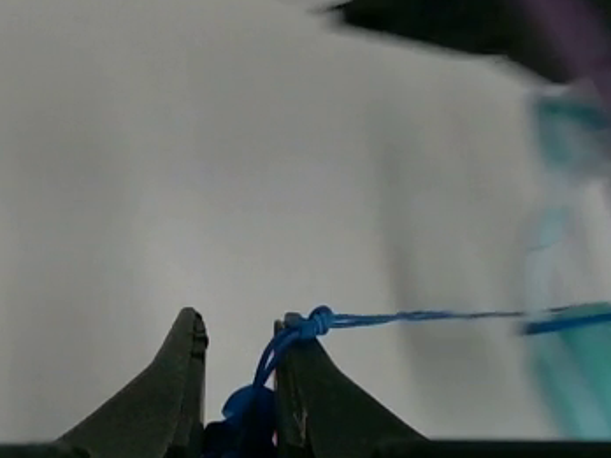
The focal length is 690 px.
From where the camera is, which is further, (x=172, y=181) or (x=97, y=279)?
(x=172, y=181)

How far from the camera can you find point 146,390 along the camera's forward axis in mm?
97

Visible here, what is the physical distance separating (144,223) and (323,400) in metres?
0.43

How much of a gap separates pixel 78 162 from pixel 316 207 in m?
0.19

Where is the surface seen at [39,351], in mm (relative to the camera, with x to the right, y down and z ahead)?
(-179, 83, 453)

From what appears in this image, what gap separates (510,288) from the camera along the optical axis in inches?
21.92

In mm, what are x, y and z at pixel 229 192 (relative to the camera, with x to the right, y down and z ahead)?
(-60, -29, 533)

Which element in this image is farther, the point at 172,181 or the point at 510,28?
the point at 172,181

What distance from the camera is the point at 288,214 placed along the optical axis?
53.7cm

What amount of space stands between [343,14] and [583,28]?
0.187ft

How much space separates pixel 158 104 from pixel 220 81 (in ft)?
0.19

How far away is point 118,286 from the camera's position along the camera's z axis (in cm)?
48.3

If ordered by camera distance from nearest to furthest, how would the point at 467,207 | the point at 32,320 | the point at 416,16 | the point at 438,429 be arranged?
the point at 416,16
the point at 32,320
the point at 438,429
the point at 467,207

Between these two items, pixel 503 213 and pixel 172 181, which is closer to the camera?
pixel 172 181

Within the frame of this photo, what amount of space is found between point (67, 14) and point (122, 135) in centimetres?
12.6

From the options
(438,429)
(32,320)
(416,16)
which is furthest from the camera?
(438,429)

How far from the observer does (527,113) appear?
0.63m

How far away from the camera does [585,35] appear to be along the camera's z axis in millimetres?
170

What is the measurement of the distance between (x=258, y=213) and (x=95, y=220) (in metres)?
0.12

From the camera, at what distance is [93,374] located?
17.93 inches

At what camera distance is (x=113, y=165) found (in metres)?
0.52

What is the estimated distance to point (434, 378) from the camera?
1.679 feet

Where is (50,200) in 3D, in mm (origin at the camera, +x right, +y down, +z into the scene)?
(-189, -21, 496)
